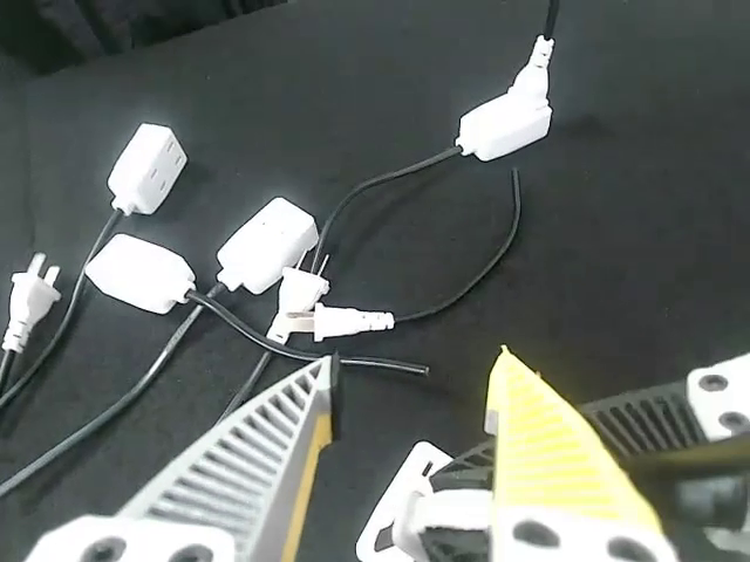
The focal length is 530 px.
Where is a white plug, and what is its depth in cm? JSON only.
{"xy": [152, 160], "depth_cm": 30.9}
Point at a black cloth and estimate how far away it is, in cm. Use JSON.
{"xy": [300, 100], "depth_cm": 35.8}
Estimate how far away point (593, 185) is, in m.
0.303
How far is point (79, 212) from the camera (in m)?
0.318
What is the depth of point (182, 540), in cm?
7.0
